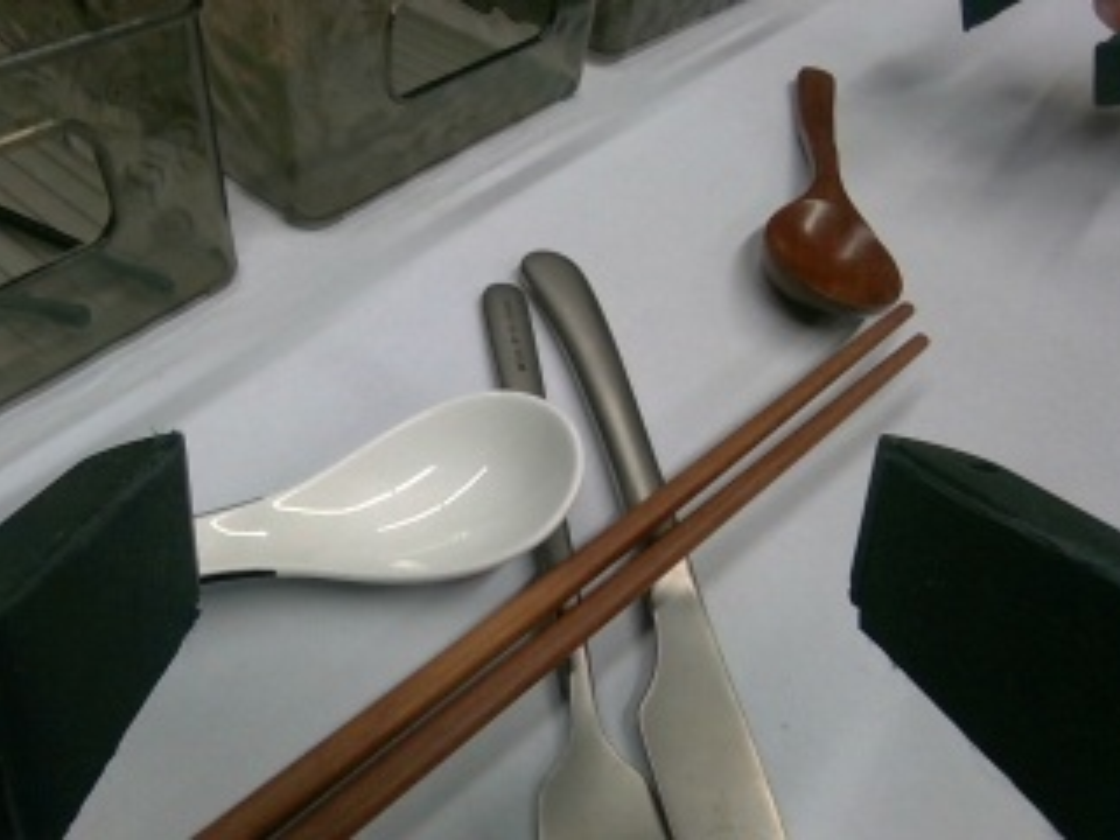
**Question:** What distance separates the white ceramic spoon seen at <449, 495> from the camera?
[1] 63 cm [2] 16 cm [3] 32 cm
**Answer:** [2]

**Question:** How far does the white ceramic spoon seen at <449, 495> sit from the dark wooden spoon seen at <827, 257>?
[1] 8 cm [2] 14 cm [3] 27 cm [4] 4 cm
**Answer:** [2]

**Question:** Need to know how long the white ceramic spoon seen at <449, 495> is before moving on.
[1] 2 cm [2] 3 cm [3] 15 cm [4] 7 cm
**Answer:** [4]

